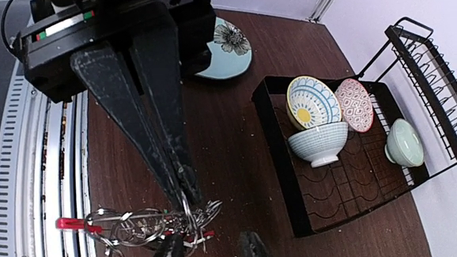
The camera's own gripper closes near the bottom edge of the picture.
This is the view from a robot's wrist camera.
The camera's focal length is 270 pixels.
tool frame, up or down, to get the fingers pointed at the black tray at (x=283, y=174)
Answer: down
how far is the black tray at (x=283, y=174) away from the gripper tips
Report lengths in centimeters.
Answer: 34.8
